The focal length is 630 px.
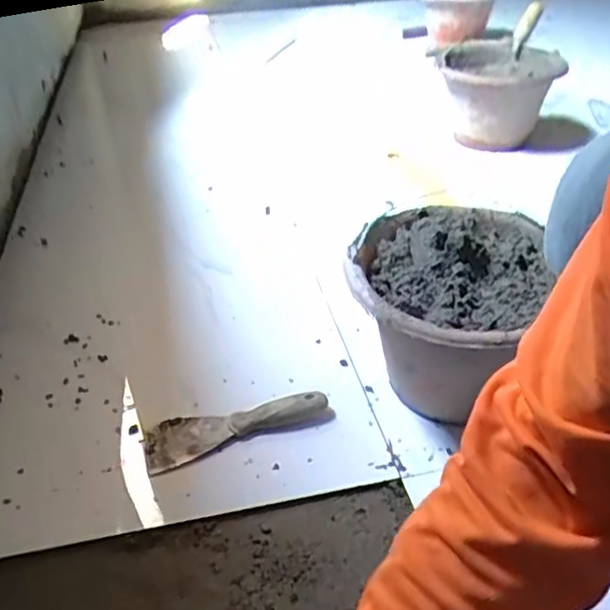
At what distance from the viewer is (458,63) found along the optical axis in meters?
1.42

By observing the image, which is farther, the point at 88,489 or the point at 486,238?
the point at 486,238

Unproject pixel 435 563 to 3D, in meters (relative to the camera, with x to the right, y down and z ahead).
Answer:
(0.069, 0.136, 0.332)

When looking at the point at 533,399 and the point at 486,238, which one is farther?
the point at 486,238

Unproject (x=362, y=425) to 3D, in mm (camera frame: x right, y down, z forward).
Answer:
(65, 135, 712)

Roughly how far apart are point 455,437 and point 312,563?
217mm

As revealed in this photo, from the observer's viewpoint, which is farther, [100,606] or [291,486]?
[291,486]

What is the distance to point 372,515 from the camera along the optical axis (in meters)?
0.62

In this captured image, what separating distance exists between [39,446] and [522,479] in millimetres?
559

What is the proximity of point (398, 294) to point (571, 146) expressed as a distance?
3.378ft

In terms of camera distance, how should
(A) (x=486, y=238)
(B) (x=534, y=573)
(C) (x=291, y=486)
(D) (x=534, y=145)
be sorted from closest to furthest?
1. (B) (x=534, y=573)
2. (C) (x=291, y=486)
3. (A) (x=486, y=238)
4. (D) (x=534, y=145)

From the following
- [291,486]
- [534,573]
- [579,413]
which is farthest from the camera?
[291,486]

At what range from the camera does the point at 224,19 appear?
7.422ft

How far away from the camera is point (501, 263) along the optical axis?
0.68 meters

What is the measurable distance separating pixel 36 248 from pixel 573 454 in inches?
38.80

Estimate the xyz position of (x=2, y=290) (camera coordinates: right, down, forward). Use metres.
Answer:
(-0.480, -0.023, 1.003)

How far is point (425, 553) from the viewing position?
336mm

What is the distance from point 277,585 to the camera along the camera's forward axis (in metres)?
0.56

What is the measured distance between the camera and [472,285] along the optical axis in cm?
64.1

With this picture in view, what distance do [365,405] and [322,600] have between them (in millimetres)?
239

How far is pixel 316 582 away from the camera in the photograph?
564 mm

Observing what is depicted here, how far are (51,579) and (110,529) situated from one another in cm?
6.7

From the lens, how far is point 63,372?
800mm
